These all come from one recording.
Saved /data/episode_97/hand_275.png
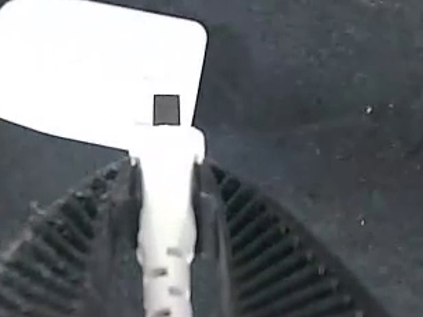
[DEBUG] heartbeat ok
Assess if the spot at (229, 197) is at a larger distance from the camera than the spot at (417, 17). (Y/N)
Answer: N
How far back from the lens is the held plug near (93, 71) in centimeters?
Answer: 14.3 cm
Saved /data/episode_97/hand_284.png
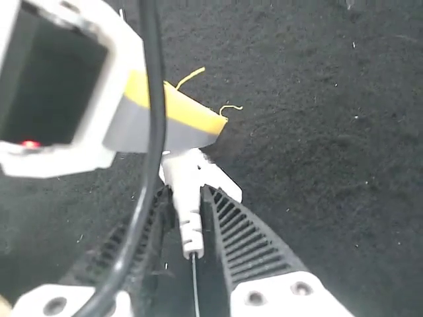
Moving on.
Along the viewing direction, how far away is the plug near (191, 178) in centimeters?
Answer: 12.7 cm
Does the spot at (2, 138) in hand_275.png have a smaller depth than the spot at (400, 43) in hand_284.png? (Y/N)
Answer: Y
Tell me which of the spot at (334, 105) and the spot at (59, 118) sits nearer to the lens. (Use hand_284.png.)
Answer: The spot at (59, 118)
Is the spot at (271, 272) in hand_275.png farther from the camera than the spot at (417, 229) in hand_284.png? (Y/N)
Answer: N
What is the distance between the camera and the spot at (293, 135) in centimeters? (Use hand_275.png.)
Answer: 16.9 cm
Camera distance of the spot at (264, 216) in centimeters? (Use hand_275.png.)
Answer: 11.2 cm
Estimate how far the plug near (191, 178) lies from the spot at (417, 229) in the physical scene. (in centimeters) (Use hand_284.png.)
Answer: 14.0 cm
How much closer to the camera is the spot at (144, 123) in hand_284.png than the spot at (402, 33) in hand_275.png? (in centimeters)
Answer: 6.2 cm
